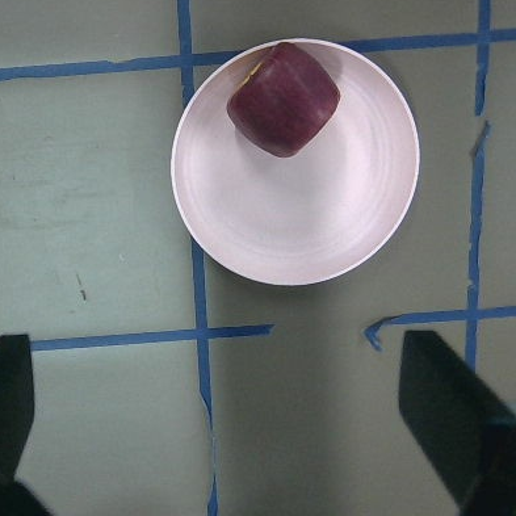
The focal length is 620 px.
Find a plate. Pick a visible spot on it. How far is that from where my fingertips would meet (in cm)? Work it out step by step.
Where the fingertips would meet: at (215, 347), depth ≈ 15.9 cm
Plate: at (289, 221), depth ≈ 51.3 cm
Forward = object depth - fingertip depth = 51.3 - 15.9 = 35.4 cm
Right of the fingertips ≈ 8.7 cm
Down from the fingertips ≈ -2.0 cm
Total distance = √(forward² + right² + down²) = √(35.4² + 8.7² + (-2.0)²) = 36.5 cm
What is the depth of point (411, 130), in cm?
47.9
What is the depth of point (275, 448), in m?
0.56
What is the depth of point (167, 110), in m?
0.50
